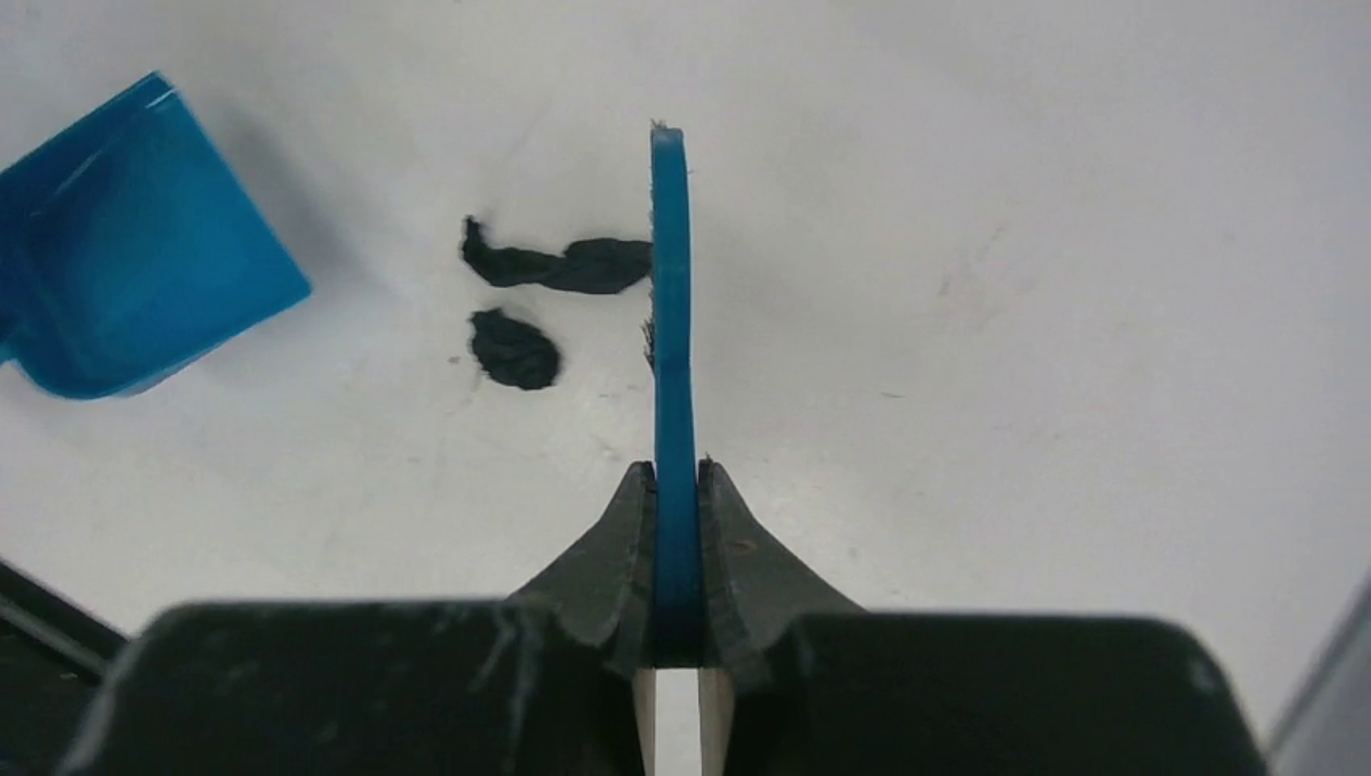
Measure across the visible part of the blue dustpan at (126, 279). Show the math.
True size: about 13.2 cm
Edge pixels: (40, 148), (182, 364)
Size in the image = sqrt((182 - 40)^2 + (364 - 148)^2) = 258 px
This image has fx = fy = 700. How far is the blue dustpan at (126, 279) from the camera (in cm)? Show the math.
Distance = focal length * true size / size in the image = 700 * 13.2 / 258 = 35.8 cm
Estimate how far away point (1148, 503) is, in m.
0.389
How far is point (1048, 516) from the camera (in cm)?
38.9
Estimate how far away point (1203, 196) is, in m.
0.384
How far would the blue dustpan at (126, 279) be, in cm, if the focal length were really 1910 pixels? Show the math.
Distance = focal length * true size / size in the image = 1910 * 13.2 / 258 = 97.7 cm
